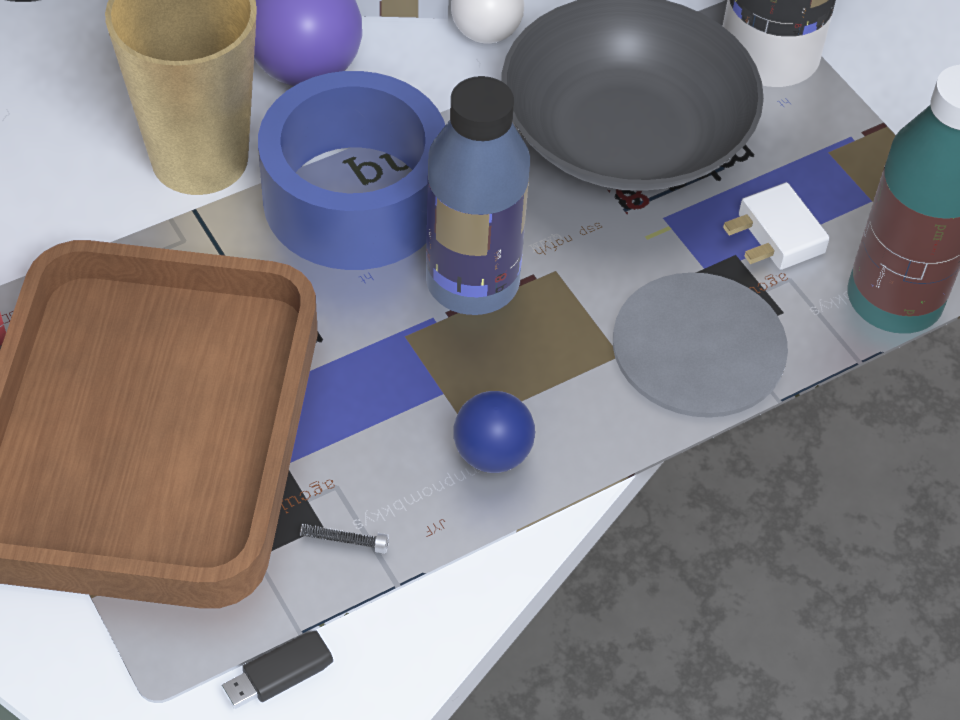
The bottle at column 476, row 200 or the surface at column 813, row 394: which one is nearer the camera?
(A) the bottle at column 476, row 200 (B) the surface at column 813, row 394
A
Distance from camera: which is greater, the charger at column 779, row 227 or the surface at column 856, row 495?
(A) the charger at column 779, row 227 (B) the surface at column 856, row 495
B
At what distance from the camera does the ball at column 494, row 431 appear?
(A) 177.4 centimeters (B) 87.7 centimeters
B
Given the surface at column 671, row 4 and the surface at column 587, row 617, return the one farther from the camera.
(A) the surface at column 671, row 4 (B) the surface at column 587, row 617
B
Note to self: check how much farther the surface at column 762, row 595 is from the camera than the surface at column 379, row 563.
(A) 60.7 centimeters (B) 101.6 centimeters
B
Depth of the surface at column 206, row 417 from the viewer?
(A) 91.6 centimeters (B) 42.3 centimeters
A
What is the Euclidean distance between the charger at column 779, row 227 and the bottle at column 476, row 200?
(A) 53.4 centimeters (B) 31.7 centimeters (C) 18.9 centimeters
C
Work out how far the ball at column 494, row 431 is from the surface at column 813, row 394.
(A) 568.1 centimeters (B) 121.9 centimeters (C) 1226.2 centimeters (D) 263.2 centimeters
B
